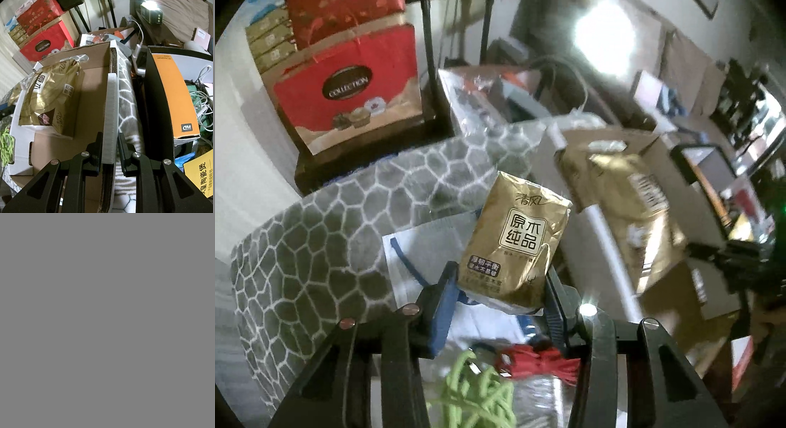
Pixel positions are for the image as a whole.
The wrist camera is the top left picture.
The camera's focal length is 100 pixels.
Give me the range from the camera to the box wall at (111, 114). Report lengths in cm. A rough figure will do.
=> 9cm
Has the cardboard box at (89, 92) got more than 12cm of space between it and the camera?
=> yes
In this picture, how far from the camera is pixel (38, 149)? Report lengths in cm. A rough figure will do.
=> 16cm
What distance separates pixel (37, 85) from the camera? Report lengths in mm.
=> 122mm
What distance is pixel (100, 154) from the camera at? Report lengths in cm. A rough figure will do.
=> 8cm
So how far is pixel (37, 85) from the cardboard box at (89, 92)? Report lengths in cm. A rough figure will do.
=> 9cm
